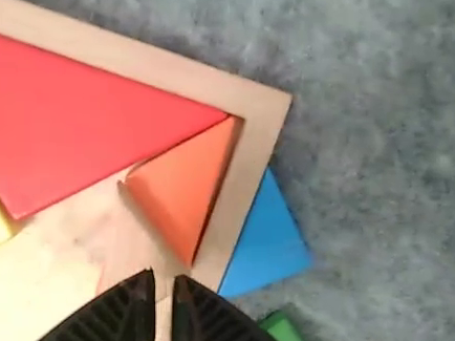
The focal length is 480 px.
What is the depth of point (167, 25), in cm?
13.2
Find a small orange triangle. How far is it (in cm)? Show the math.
Position in the image: (186, 195)
Opposite edges: (139, 166), (217, 194)
Size in pixels = √((217 - 139)² + (194 - 166)²) = 83 px
Actual size ≈ 2.4 cm
Depth = focal length · actual size / size in pixels = 480 · 2.4 / 83 = 13.9 cm
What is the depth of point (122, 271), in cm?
14.3
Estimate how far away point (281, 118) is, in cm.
13.0
